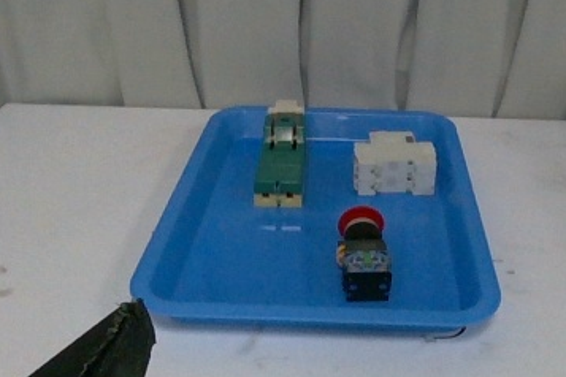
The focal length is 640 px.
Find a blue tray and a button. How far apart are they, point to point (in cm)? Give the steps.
Blue tray: at (216, 270), depth: about 51.2 cm
Button: at (365, 249), depth: about 48.2 cm
Gap in the image plane: about 12.1 cm
Depth gap = 51.2 - 48.2 = 3.0 cm
Total distance = sqrt(gap in the image plane^2 + depth gap^2) = sqrt(12.1^2 + 3.0^2) = 12.5 cm
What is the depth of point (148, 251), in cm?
47.6
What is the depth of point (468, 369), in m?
0.430
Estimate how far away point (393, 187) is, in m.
0.606
